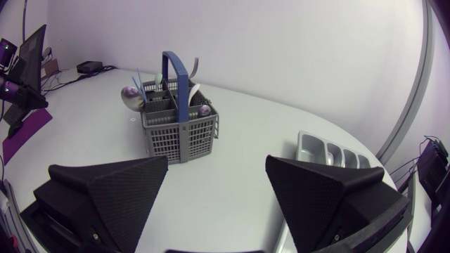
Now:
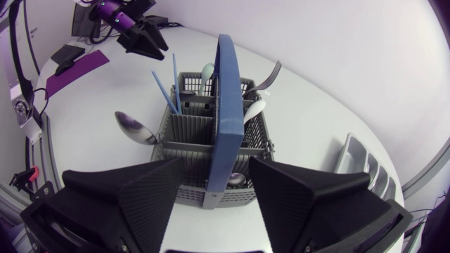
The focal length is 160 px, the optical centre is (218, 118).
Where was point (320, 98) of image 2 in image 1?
[261, 106]
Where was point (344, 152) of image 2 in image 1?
[299, 151]
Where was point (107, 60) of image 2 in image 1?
[51, 117]
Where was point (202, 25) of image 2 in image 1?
[135, 64]
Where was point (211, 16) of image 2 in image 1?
[141, 53]
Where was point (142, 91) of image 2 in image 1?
[85, 145]
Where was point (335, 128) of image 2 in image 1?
[284, 131]
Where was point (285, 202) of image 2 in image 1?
on the gripper
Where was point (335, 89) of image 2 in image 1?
[276, 93]
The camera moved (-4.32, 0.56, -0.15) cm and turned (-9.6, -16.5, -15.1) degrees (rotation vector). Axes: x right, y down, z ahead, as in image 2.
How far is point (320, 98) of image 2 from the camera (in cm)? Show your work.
Same point in image 1: (261, 106)
Lens distortion: too large to triangulate
Depth ≈ 53.9 cm
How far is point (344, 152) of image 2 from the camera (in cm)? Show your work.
Same point in image 1: (299, 151)
Lens distortion: too large to triangulate
Depth ≈ 29.0 cm
